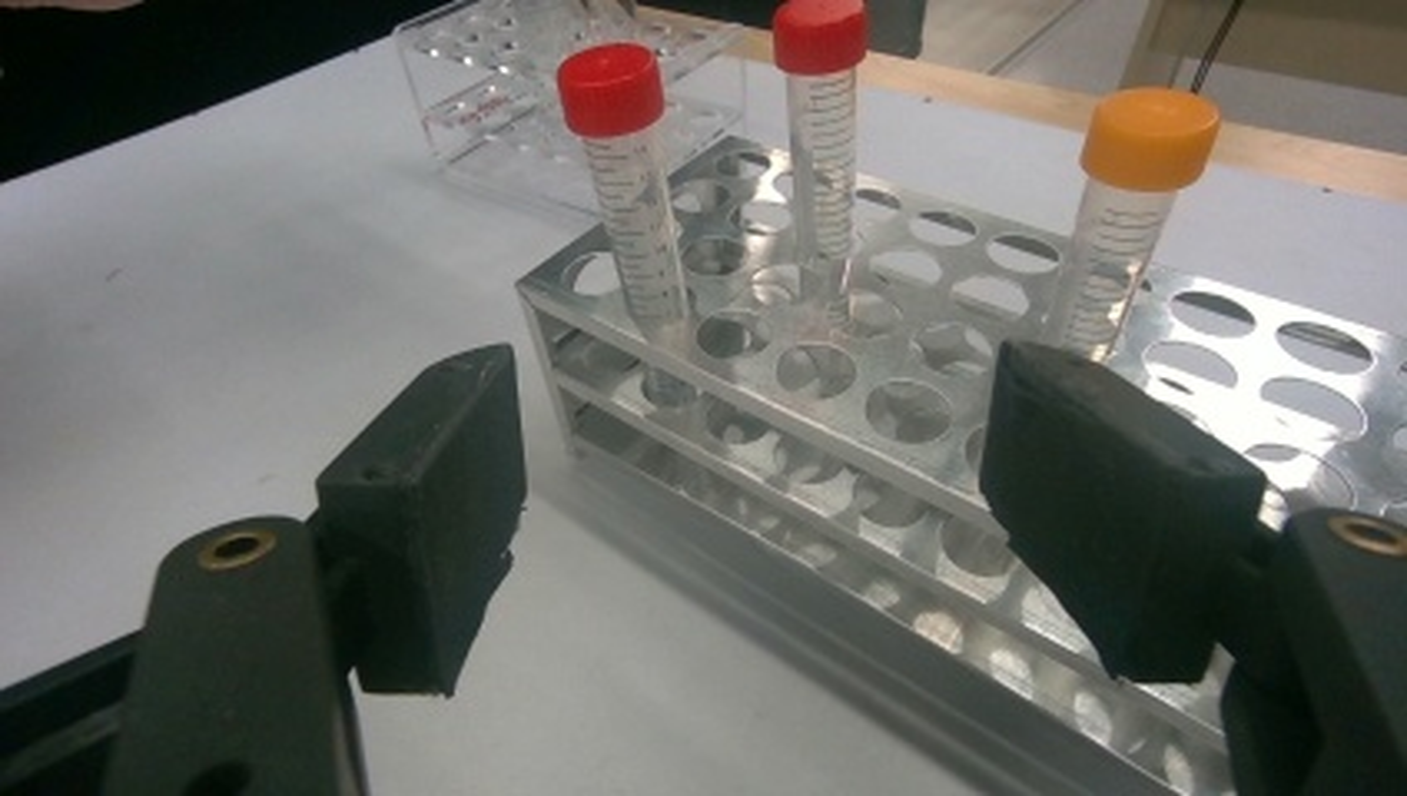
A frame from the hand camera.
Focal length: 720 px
**Question:** Planning a pinch grasp: is the red screw cap at column 608, row 74 narrower than the 4 centimetres finger gap? True or false?
**Answer:** True

**Question:** How far apart are the red screw cap at column 608, row 74 and the orange-capped tube at column 1156, row 124 in real space, point to point? Reply in plain English.
**Answer:** A straight line from the red screw cap at column 608, row 74 to the orange-capped tube at column 1156, row 124 would be 10.2 centimetres long.

